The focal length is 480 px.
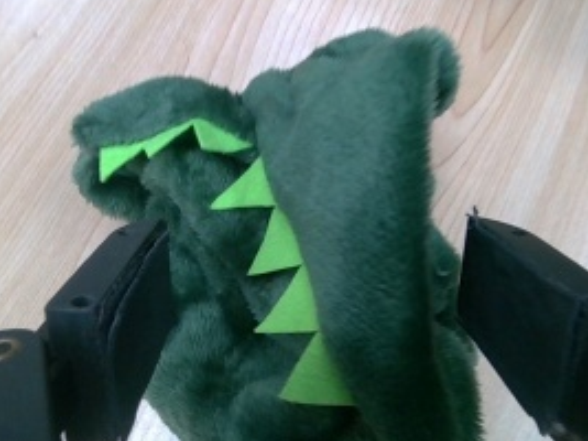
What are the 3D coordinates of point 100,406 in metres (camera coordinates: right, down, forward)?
(-0.029, 0.028, 0.069)

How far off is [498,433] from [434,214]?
9.2cm

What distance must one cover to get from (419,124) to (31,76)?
8.51 inches

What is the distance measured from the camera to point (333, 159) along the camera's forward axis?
0.334 ft

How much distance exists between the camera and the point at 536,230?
21.4 cm

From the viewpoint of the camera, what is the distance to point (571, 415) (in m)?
0.072

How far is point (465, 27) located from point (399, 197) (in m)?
0.185

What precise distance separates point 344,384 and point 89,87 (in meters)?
0.202

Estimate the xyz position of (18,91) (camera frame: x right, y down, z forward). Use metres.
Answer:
(-0.138, -0.065, 0.231)

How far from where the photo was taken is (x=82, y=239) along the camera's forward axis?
0.698ft

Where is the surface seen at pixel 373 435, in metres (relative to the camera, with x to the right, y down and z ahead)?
(0.016, 0.044, 0.100)

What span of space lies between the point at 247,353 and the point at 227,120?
67 millimetres

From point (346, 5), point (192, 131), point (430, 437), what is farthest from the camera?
point (346, 5)

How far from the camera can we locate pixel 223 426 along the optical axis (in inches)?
4.85

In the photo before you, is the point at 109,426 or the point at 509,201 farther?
the point at 509,201

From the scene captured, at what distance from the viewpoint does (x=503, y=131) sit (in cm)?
22.6

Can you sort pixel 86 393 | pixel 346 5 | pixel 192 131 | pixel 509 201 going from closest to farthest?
pixel 86 393
pixel 192 131
pixel 509 201
pixel 346 5

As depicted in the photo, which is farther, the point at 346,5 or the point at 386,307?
the point at 346,5

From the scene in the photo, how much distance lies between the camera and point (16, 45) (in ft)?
0.779

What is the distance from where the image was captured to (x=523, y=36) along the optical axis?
23.8cm

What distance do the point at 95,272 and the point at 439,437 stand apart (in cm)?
6.9

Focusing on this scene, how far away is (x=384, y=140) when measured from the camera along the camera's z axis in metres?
0.095

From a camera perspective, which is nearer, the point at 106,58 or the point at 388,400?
the point at 388,400
